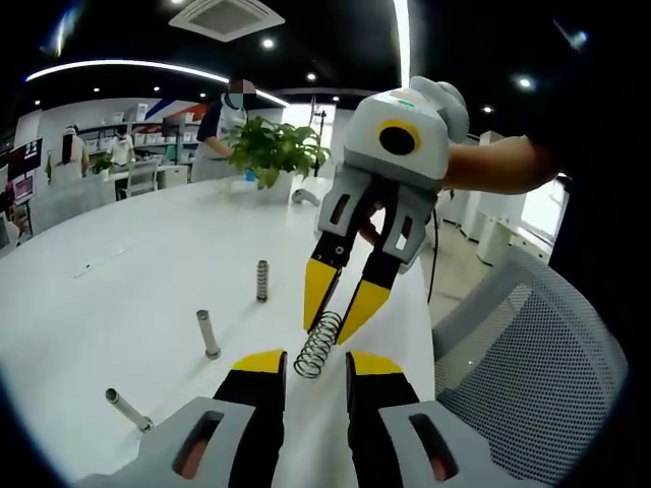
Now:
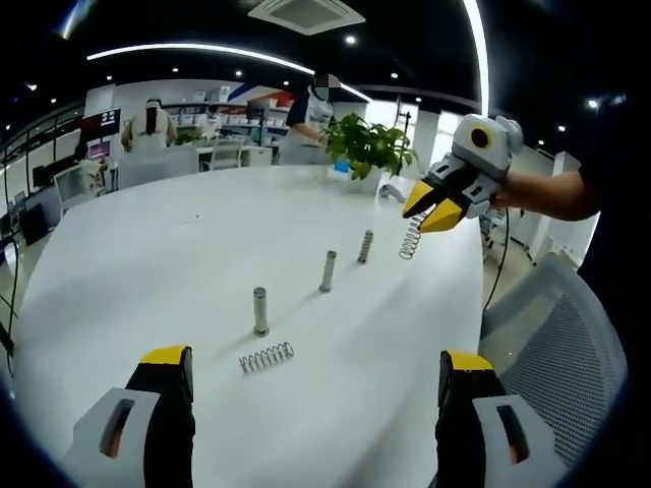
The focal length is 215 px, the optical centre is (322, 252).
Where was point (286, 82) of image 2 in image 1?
[203, 94]
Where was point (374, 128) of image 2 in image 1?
[281, 129]
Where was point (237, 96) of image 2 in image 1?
[154, 113]
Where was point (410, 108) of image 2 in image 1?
[326, 107]
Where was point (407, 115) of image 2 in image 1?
[322, 114]
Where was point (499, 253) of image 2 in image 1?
[432, 235]
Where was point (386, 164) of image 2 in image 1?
[296, 166]
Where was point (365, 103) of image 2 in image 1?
[282, 108]
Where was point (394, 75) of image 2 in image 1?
[311, 77]
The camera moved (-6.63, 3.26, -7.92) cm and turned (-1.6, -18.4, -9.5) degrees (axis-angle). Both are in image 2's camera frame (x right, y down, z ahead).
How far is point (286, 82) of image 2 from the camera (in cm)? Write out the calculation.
Match in image 1: (203, 94)
Lens distortion: too large to triangulate
Depth ≈ 416.2 cm
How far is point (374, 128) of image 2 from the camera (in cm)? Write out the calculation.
Match in image 1: (281, 129)
Lens distortion: too large to triangulate
Depth ≈ 75.2 cm
